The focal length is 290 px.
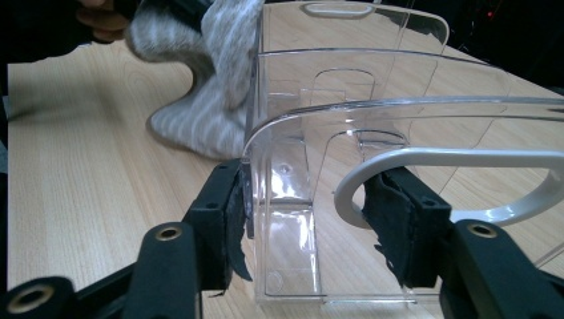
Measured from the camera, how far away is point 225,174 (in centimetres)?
8.8

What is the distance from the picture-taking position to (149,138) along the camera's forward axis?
0.923 ft

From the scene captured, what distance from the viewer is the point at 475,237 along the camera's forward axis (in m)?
0.063

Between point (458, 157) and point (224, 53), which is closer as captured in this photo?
point (458, 157)

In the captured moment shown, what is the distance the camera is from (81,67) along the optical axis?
1.210 feet

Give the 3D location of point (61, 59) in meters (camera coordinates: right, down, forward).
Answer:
(-0.291, -0.133, 0.380)

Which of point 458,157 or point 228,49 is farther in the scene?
point 228,49

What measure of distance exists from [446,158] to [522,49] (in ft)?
6.361

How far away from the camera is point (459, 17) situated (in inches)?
58.83

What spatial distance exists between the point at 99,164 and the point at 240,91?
0.143m

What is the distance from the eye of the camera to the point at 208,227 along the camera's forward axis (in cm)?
7.0

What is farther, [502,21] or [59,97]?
[502,21]

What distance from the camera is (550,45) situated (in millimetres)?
1373

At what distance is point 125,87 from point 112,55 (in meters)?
0.092

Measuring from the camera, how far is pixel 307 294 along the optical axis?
0.182 meters

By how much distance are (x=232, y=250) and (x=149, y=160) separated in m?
0.212

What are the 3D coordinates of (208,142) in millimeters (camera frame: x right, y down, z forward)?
(-65, -14, 255)

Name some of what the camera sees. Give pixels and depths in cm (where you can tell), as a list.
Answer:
- clear end wall [346,87]
- sock [206,113]: 25.1 cm
